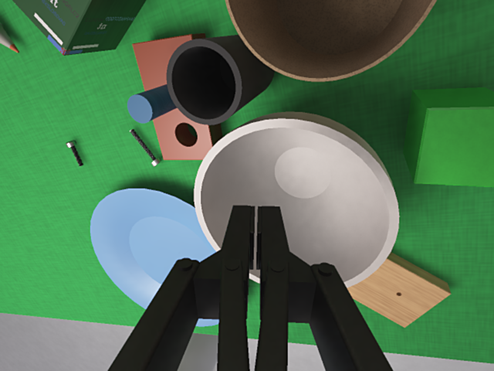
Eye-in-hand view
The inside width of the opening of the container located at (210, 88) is 3.8 cm.
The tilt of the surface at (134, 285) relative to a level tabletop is 19°.
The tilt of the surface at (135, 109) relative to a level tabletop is 0°.
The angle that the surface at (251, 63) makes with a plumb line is 0°.
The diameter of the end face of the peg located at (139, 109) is 1.8 cm.
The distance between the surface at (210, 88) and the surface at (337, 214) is 13.6 cm.
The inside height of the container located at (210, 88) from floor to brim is 6.9 cm.
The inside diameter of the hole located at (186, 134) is 2.0 cm.
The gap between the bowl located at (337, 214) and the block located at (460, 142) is 1.2 cm.
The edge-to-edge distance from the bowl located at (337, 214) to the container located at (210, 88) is 0.8 cm.
